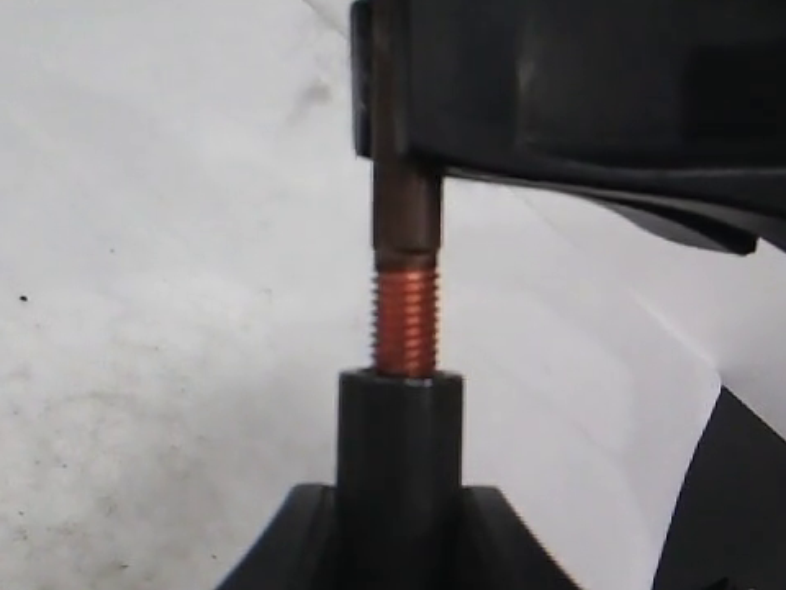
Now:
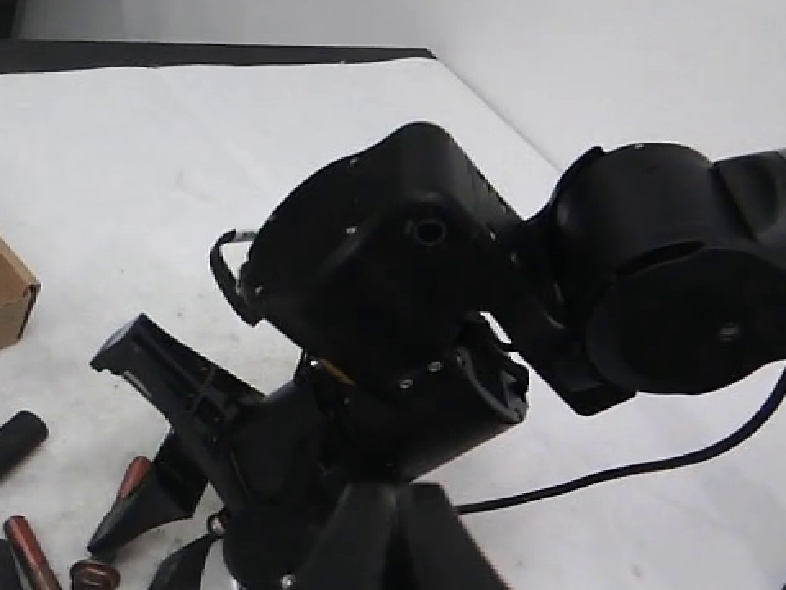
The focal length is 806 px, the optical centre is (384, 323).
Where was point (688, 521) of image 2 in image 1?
[571, 493]
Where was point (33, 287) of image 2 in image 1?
out of view
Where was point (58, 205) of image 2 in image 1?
out of view
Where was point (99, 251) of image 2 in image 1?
out of view
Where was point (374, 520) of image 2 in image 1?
on the gripper
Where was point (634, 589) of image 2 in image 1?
hidden
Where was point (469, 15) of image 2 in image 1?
out of view
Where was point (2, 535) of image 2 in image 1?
out of view
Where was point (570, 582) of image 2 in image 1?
out of view
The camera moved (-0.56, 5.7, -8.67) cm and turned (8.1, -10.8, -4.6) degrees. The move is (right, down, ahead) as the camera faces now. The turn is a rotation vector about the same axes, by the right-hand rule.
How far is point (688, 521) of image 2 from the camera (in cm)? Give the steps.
Match in image 1: (571, 493)
Lens distortion: small
With the camera's turn undone = (571, 493) rotated by (-8.1, 10.8, 4.6) degrees = (732, 655)
Disparity in y = 655 − 521 = 134 px
Pixels from centre = 655 − 323 = 332 px
Depth = (focal length × move down − pixels from centre × move ahead) / disparity = (806 × 5.7 − 332 × (-8.67)) / 134 = (4594.2 − (-2878.44)) / 134 = 7472.64 / 134 = 55.8 cm
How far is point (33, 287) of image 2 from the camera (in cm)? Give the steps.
Match in image 1: out of view, so can't triangulate
Depth by eye ≈ 39.0 cm
